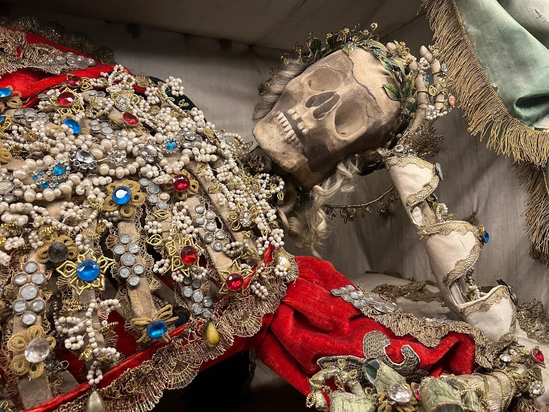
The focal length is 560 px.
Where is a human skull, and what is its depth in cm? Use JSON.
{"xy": [329, 115], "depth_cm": 68.0}
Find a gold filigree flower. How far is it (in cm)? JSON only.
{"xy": [84, 272], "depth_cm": 52.2}
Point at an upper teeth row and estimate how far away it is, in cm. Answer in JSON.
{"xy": [289, 129], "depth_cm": 68.1}
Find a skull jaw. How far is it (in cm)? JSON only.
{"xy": [287, 152], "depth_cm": 68.9}
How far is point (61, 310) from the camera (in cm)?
51.6
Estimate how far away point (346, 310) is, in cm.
61.8
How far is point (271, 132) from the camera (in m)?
0.689
